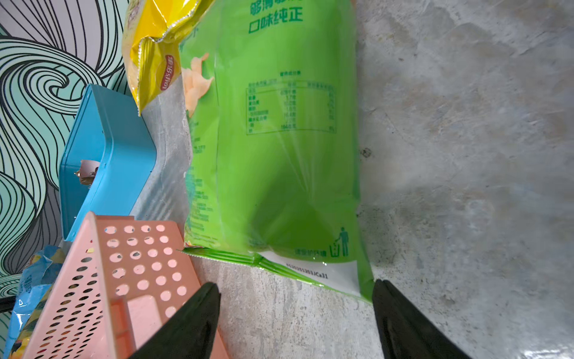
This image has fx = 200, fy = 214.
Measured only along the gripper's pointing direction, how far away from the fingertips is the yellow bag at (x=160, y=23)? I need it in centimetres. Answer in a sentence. Depth-wise, along the approach, the yellow bag at (x=160, y=23) lies in front of the fingers by 17.3 centimetres.
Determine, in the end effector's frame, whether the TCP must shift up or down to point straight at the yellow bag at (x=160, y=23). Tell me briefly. It's up.
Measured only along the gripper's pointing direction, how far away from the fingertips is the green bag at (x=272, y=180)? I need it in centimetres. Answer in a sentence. Depth-wise, along the approach, the green bag at (x=272, y=180) lies in front of the fingers by 3.0 centimetres.
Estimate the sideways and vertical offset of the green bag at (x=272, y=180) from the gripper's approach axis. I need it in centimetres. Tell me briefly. Go 1.1 centimetres to the left and 4.0 centimetres up.
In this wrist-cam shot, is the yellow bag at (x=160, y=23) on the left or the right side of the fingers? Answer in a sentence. With the gripper as reference, the yellow bag at (x=160, y=23) sits to the left.
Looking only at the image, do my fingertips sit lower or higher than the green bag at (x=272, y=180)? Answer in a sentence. In the image, the fingertips appear lower than the green bag at (x=272, y=180).
